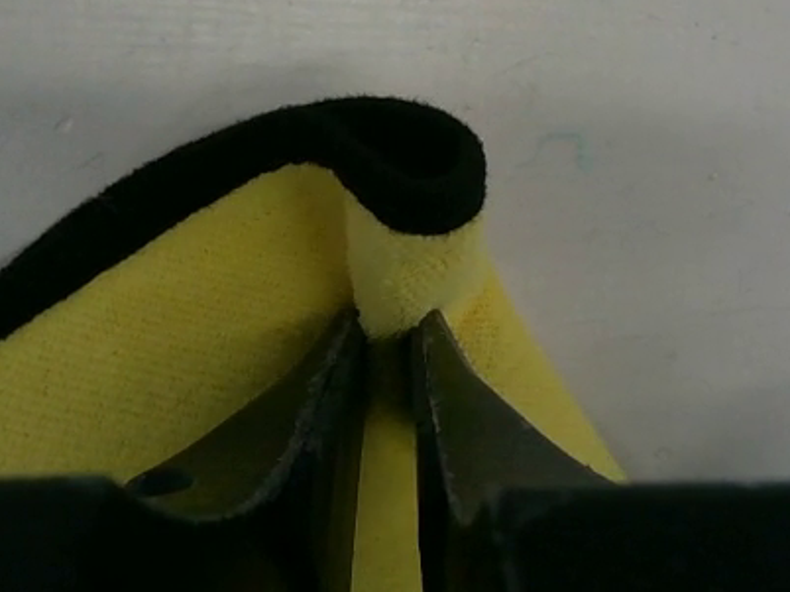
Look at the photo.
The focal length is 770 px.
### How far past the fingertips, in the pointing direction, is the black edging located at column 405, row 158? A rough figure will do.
2 cm.

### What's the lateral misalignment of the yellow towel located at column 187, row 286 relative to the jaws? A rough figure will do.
4 cm to the left.

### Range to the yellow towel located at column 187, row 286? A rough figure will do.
14 cm.

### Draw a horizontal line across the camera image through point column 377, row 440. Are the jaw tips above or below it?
Above.

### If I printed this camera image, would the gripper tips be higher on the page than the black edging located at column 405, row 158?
No.

